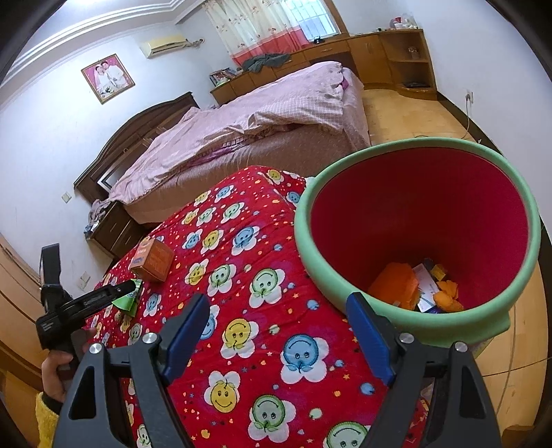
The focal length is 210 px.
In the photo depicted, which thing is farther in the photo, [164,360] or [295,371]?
[295,371]

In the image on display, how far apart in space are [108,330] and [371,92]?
302.6cm

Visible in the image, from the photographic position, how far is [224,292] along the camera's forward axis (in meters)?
0.20

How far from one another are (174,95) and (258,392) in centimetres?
337.2

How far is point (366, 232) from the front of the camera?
289 millimetres

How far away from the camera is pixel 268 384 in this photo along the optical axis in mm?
127

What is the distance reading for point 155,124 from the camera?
2034 mm

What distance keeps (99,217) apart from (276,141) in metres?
1.71

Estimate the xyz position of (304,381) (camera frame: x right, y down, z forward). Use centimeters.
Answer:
(1.9, 9.6, 11.9)

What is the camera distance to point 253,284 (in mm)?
192

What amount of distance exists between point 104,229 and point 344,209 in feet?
6.33

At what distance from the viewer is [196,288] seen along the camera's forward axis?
224 mm

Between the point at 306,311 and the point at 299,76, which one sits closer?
the point at 306,311

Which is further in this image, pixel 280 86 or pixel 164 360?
pixel 280 86

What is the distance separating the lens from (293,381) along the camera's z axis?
12.2 centimetres

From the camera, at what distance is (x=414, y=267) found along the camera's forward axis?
329 millimetres

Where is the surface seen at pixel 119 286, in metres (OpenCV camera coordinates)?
(-0.216, 0.065, 0.228)

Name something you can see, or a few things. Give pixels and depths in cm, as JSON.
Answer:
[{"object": "bin", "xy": [335, 281], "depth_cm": 13.3}]
